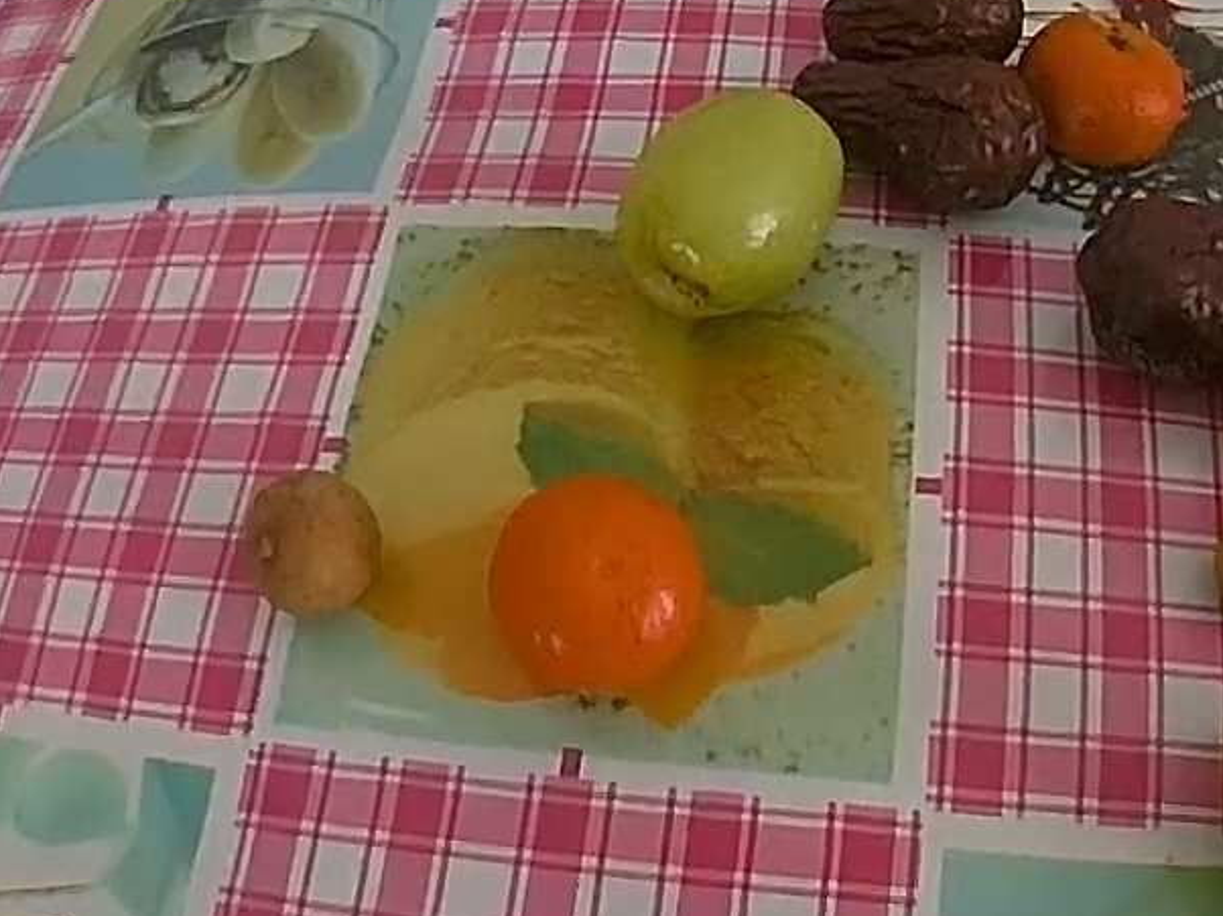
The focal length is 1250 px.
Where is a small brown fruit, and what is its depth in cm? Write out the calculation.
Position in the image: (311, 533)
Opposite edges: (302, 474), (326, 610)
Apparent size = √((326 - 302)² + (610 - 474)²) = 138 px
True size ≈ 2.5 cm
Distance from the camera = focal length × true size / apparent size = 1250 × 2.5 / 138 = 22.6 cm
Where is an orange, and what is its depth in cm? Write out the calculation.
Position in the image: (594, 569)
Opposite edges: (597, 474), (597, 693)
Apparent size = 693 - 474 = 219 px
True size ≈ 3.7 cm
Distance from the camera = focal length × true size / apparent size = 1250 × 3.7 / 219 = 21.1 cm
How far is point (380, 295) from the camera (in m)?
0.258
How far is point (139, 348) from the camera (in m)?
0.261
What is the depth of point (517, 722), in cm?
22.1
